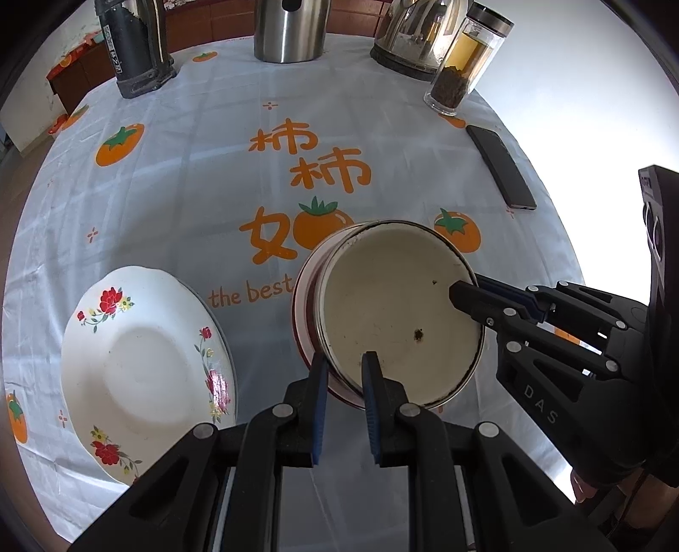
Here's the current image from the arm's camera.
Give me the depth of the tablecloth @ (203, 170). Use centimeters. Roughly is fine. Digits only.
23
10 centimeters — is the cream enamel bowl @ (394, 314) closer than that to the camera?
no
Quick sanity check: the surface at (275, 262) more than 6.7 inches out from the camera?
yes
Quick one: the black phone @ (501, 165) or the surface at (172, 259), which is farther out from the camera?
black phone @ (501, 165)
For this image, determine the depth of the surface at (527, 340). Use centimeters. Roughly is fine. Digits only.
10
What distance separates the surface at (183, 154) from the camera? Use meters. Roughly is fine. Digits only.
0.23
